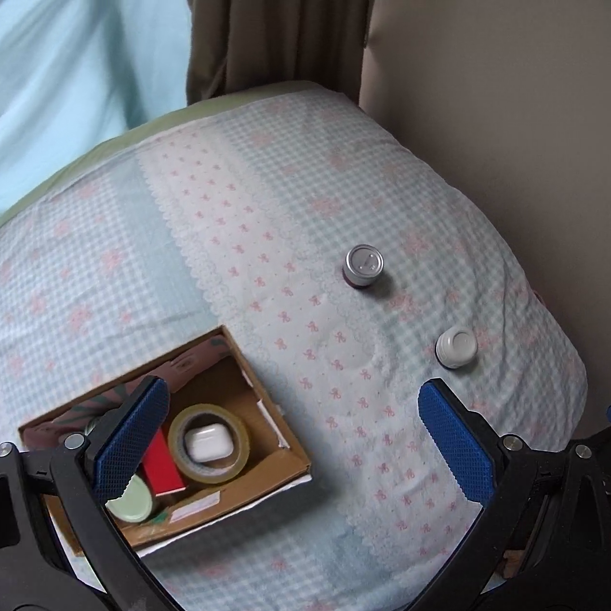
For the small silver-topped can, is its width over 9 cm? Write 1 for yes and 0 for no.
Answer: 0
How much distance lies between the cardboard box at pixel (277, 466) and the small silver-topped can at pixel (363, 266), point to point? Reply in plain English.
Answer: roughly 27.3 cm
